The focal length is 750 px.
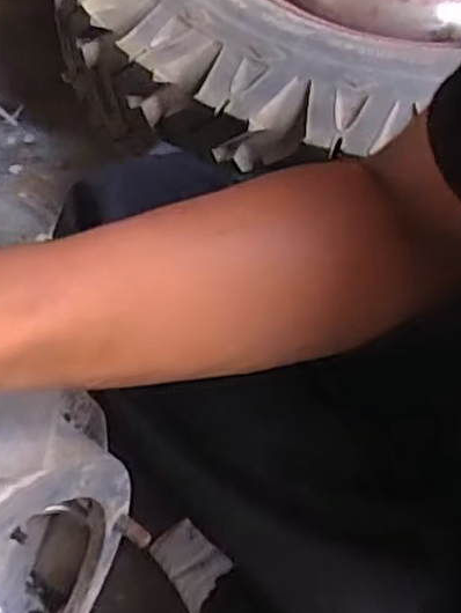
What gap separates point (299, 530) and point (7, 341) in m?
0.312

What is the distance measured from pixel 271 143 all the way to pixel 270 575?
324 millimetres

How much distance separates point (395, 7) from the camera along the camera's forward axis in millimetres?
729

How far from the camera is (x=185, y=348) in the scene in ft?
0.980

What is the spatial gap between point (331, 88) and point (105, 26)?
0.228 meters

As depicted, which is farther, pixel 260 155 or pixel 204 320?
pixel 260 155

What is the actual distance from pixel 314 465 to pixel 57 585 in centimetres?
18.9

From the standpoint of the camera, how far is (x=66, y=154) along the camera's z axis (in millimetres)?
861

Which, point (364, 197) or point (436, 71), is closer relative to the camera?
point (364, 197)

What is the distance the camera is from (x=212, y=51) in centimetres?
63.7

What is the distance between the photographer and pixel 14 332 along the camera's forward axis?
224mm

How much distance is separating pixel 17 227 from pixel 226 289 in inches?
21.15

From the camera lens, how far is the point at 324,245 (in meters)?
0.361

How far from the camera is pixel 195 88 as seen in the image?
0.634 m

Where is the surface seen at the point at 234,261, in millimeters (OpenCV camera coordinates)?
(2, -19, 310)

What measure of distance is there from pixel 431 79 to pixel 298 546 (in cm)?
37.5

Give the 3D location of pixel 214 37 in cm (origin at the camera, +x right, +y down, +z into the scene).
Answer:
(-1.3, -23.6, 64.0)

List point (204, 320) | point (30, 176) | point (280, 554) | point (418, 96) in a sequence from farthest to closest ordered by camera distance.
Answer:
1. point (30, 176)
2. point (418, 96)
3. point (280, 554)
4. point (204, 320)

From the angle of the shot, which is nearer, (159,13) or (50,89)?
(159,13)

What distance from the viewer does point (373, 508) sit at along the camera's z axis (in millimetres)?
491

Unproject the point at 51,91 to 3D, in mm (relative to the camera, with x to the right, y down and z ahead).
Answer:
(-223, -268, 907)

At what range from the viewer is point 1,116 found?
2.887 ft

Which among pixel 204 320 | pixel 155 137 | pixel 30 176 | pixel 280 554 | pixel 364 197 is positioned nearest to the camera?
pixel 204 320
